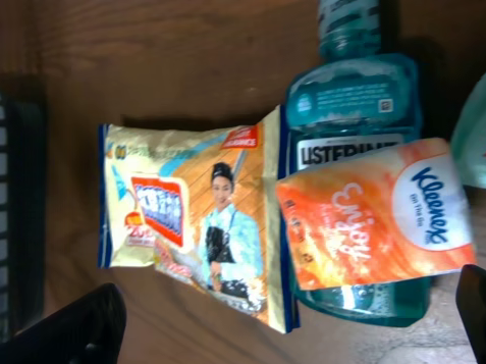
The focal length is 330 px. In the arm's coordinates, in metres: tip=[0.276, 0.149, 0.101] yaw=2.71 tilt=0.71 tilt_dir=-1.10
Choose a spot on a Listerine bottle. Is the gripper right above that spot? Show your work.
Listerine bottle: at (352, 103)
Where the gripper would land: (348, 265)
Error right in the picture ≈ -0.008 m
Error up in the picture ≈ 0.071 m
Picture right, in the arm's axes = (cos(yaw), sin(yaw)) = (cos(2.71), sin(2.71)) = (-0.908, 0.418)
Picture up, in the arm's axes = (-sin(yaw), cos(yaw)) = (-0.418, -0.908)
Move = error right × picture right + error up × picture up = -0.008 × (-0.908, 0.418) + 0.071 × (-0.418, -0.908) = (-0.022, -0.068) m
Goal = tip + move = (0.276, 0.149) + (-0.022, -0.068) = (0.254, 0.081) m
Length of the move = √((-0.022)² + (-0.068)²) = 0.071 m
Lined up (within 0.02 m)? 0.071 ≥ 0.02, so no
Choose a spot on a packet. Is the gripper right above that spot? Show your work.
Packet: at (375, 207)
Where the gripper would land: (348, 265)
Error right in the picture ≈ 0.012 m
Error up in the picture ≈ 0.025 m
Picture right, in the arm's axes = (cos(yaw), sin(yaw)) = (cos(2.71), sin(2.71)) = (-0.908, 0.418)
Picture up, in the arm's axes = (-sin(yaw), cos(yaw)) = (-0.418, -0.908)
Move = error right × picture right + error up × picture up = 0.012 × (-0.908, 0.418) + 0.025 × (-0.418, -0.908) = (-0.021, -0.018) m
Goal = tip + move = (0.276, 0.149) + (-0.021, -0.018) = (0.255, 0.131) m
Length of the move = √((-0.021)² + (-0.018)²) = 0.028 m
Lined up (within 0.02 m)? 0.028 ≥ 0.02, so no
